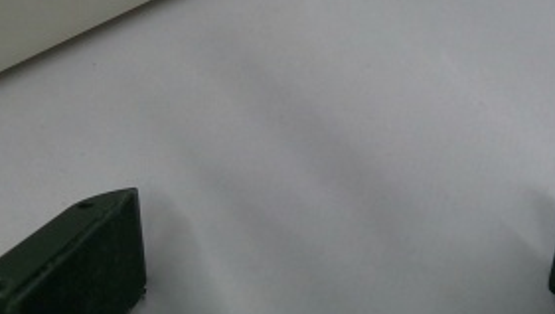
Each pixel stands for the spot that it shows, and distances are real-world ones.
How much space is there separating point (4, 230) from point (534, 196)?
4.55 inches

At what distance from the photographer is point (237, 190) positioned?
0.096 metres

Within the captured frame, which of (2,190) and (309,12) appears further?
(309,12)

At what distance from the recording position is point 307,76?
12.3cm

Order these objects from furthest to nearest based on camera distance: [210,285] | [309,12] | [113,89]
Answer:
[309,12] > [113,89] > [210,285]

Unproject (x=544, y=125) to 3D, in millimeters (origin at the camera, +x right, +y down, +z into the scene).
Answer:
(75, -9, 117)

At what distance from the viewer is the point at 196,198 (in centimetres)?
9.6

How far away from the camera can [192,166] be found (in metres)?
0.099

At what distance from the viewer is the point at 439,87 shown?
108 millimetres

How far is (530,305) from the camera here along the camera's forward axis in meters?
0.082

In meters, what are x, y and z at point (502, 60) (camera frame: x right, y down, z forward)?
(0.063, -0.027, 0.117)

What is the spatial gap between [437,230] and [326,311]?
0.097 feet

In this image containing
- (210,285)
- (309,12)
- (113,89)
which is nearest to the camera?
(210,285)

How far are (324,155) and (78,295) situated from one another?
57mm

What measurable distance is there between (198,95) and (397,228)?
0.057 m

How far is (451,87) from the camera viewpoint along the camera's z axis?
0.354 ft

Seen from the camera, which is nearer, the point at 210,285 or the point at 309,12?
the point at 210,285

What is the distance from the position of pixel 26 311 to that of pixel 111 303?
0.066 feet

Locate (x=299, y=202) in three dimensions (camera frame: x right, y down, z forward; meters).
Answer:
(0.005, 0.010, 0.095)

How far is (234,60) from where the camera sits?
0.126 meters

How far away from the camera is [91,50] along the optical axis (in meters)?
0.117

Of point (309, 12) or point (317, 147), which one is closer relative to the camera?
point (317, 147)

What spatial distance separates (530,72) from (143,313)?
0.402ft
